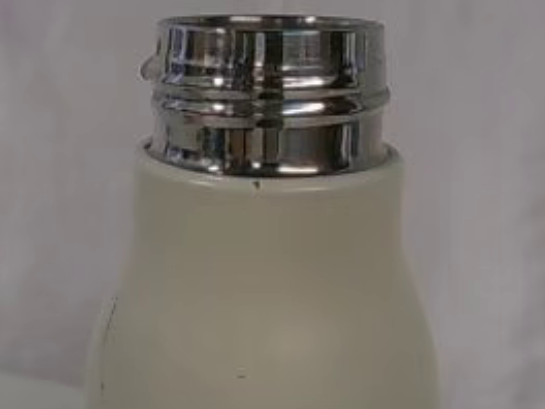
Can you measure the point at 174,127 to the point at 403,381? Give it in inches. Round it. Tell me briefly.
The distance separating the point at 174,127 and the point at 403,381 is roughly 2 inches.
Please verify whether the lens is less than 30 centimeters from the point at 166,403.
yes
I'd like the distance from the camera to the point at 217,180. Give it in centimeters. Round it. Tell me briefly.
The point at 217,180 appears at a camera distance of 13 centimeters.
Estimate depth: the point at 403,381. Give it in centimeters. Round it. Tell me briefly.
The z-distance from the camera to the point at 403,381 is 14 centimeters.
